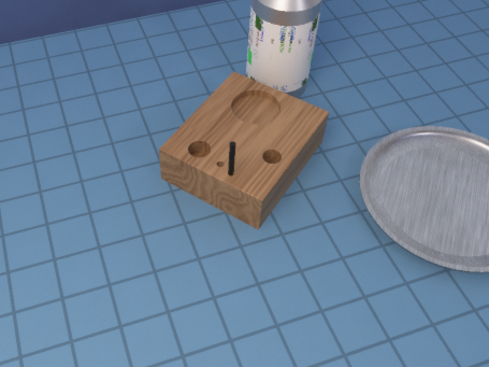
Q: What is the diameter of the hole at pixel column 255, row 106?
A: Approximately 4.9 centimeters
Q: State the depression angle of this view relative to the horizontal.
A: Approximately 51°
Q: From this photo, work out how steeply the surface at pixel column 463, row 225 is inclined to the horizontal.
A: Approximately 0°
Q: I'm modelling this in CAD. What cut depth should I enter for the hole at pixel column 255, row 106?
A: Approximately 0.8 centimeters
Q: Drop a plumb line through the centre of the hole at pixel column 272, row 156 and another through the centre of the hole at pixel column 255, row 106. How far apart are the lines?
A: Approximately 6.7 centimeters
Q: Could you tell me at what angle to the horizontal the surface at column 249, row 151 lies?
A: Approximately 0°
